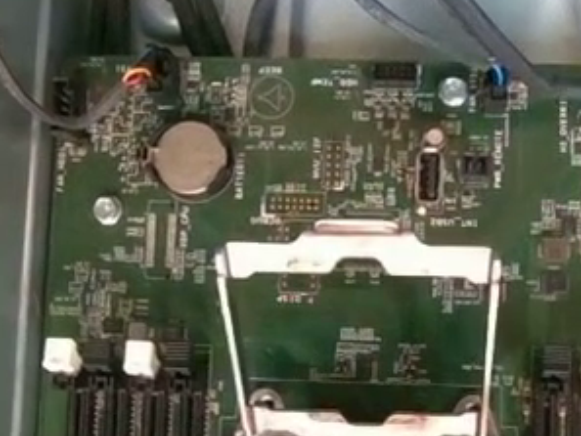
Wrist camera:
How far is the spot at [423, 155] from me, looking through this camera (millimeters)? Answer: I'd estimate 201 mm.
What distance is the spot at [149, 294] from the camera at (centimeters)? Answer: Somewhere near 22.0 cm.
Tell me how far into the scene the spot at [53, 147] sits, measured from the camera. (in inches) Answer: The camera is 9.1 in from the spot at [53, 147].
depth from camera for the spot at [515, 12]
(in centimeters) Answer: I'd say 22.6 cm.
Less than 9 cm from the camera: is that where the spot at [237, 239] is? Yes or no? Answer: No.
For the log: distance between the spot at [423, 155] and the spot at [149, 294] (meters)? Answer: Straight line: 0.084 m.
